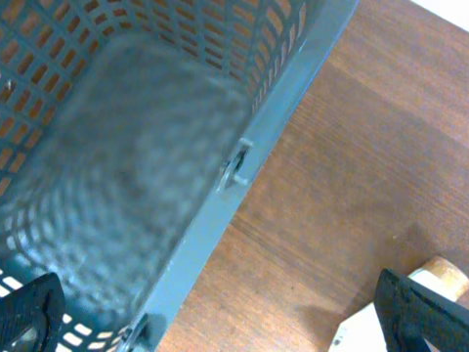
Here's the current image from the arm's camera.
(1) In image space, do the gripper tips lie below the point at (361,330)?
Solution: no
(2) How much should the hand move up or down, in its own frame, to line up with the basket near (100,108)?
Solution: down 0.032 m
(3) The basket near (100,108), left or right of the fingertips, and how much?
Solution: left 0.165 m
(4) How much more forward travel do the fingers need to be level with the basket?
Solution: ~0.351 m
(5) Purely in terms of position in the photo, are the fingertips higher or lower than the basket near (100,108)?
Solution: lower
